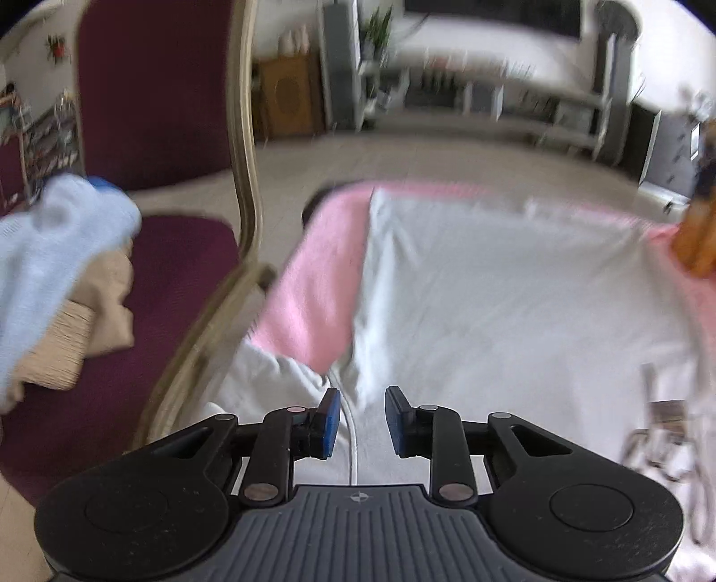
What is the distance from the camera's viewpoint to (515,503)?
0.173 feet

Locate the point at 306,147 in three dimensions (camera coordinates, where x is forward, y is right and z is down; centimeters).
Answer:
(182.0, -32.5, -102.4)

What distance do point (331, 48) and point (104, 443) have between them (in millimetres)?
2192

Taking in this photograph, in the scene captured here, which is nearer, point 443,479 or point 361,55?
point 443,479

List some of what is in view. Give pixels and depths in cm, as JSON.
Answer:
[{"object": "maroon chair", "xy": [179, 278], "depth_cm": 30.9}, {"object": "pink cloth", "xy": [313, 287], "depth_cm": 33.9}, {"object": "white garment", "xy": [492, 291], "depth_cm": 32.2}, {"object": "white drawstring", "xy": [351, 448], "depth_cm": 20.5}]

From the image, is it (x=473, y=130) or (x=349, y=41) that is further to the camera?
(x=473, y=130)

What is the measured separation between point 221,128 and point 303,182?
1190 millimetres

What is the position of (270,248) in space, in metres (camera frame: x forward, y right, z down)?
(1.073, -0.302, -0.229)

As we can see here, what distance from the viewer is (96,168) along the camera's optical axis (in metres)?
0.37

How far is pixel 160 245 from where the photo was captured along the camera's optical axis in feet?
1.10

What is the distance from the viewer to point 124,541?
3.7 cm

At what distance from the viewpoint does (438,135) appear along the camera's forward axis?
186.9 centimetres

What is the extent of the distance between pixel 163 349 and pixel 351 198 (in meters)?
0.33

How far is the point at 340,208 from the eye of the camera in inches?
17.68

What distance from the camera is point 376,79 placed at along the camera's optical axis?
172.4 centimetres

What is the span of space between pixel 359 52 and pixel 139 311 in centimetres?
206.7

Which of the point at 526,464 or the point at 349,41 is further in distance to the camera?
the point at 349,41

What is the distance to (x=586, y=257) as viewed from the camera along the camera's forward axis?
354mm
